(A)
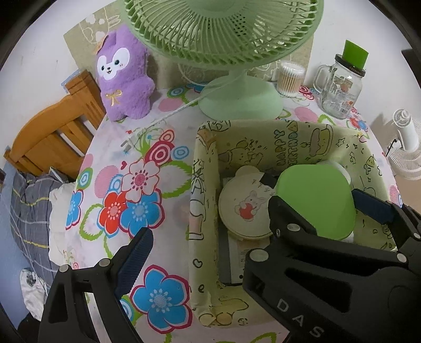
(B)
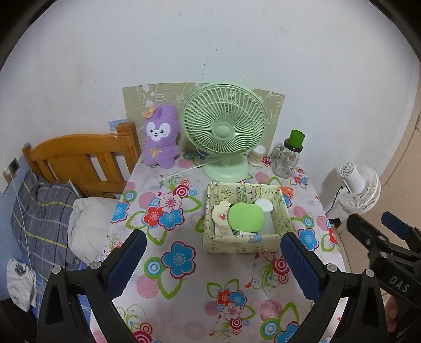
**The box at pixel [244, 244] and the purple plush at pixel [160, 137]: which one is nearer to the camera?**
box

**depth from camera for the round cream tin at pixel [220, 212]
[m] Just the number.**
0.417

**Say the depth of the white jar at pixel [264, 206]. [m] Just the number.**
0.422

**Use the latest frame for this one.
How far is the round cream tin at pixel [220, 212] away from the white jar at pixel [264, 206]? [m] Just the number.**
0.122

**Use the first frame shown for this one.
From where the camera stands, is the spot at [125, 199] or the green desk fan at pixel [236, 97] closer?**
spot at [125, 199]

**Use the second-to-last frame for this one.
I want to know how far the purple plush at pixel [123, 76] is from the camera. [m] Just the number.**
0.223

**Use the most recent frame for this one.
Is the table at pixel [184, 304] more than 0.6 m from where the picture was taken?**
No.

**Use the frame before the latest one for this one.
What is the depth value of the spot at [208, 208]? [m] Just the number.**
0.119

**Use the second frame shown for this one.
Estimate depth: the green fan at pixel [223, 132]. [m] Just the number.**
0.370

